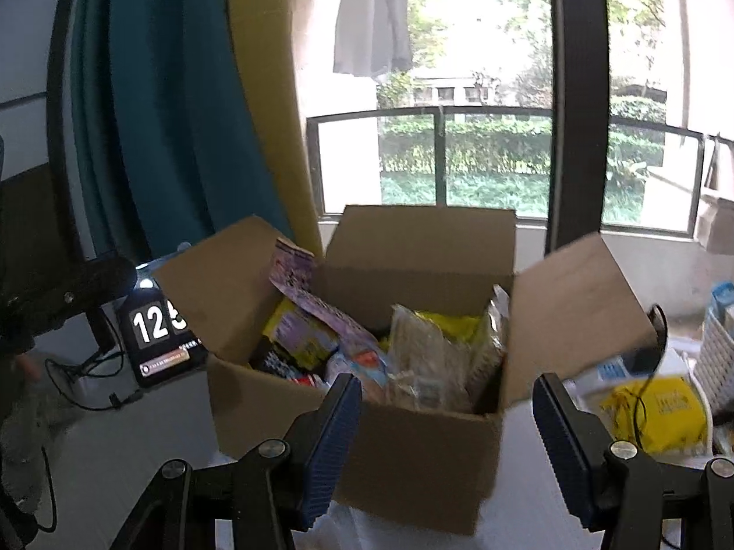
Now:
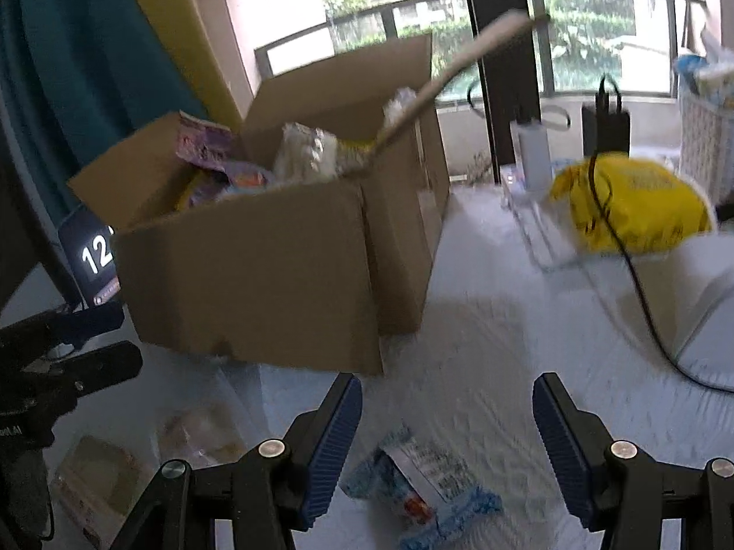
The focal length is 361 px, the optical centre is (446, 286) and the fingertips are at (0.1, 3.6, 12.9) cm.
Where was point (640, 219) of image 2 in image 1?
[661, 442]
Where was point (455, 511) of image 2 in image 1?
out of view
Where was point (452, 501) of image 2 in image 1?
out of view
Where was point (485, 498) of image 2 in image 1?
out of view
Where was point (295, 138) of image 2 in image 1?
[410, 326]
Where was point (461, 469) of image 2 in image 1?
out of view
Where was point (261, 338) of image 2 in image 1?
[369, 494]
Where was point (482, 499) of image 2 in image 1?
out of view
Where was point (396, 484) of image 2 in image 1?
out of view
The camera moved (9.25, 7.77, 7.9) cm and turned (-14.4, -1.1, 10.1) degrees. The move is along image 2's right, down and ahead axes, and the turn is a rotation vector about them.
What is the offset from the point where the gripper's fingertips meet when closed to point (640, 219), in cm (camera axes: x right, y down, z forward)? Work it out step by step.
In image 1: (661, 442)
Lens distortion: too large to triangulate
Depth ≈ 20.2 cm
Right of the camera ≈ 12.3 cm
Down from the camera ≈ -4.2 cm
From the fingertips = (right, down, depth) - fingertips = (12.3, -4.2, 20.2) - (0.1, 3.6, 12.9) = (12.2, -7.8, 7.3) cm
Between the fingers? no
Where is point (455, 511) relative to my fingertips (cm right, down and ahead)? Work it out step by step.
In image 1: out of view, so can't triangulate
Depth ≈ 13.4 cm
Right of the camera ≈ 0.4 cm
Down from the camera ≈ 9.8 cm
From the fingertips = (right, down, depth) - fingertips = (0.4, 9.8, 13.4) - (0.1, 3.6, 12.9) = (0.3, 6.2, 0.5) cm
Between the fingers? no
